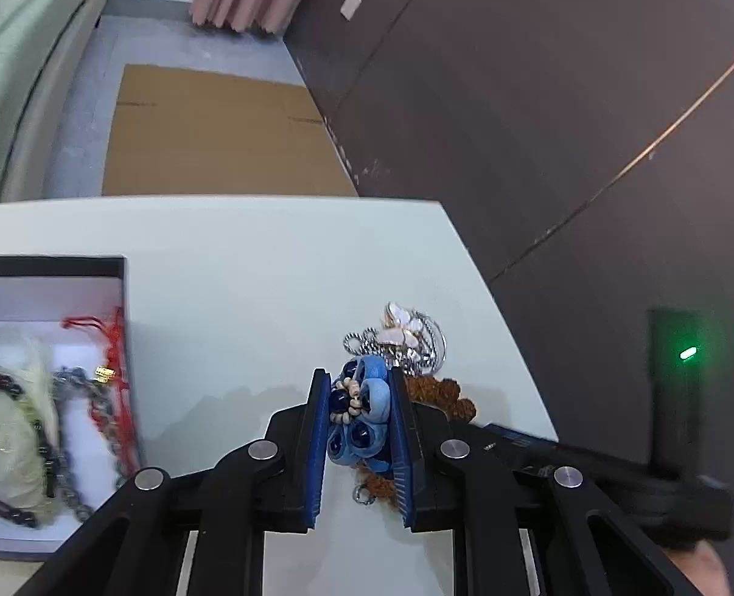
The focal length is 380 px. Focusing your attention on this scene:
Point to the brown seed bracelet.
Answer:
(447, 393)

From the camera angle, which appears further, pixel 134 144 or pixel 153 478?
pixel 134 144

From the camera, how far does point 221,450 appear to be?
0.169 metres

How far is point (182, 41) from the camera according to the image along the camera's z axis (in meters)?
1.050

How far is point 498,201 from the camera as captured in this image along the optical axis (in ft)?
2.340

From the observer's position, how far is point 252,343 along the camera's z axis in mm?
208

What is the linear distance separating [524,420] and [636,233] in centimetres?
43.2

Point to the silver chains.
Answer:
[404, 336]

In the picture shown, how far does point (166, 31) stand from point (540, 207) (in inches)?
57.86

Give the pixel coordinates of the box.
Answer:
(23, 266)

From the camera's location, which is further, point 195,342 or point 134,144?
point 134,144

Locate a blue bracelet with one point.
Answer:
[363,413]

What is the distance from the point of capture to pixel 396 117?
91.4 cm

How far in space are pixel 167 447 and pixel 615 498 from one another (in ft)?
0.670

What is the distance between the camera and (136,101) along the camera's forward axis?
0.808m

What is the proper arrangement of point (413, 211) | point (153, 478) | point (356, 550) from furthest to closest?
point (413, 211) > point (356, 550) > point (153, 478)

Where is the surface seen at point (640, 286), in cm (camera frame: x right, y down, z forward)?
(45.5, -1.4, 50.1)

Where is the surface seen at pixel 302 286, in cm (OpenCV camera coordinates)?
(-4.3, -0.7, 24.6)

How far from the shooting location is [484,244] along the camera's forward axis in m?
0.754

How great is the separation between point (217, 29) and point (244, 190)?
1.011 metres

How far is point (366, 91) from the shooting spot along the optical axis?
3.265 feet

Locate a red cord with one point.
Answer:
[117,342]
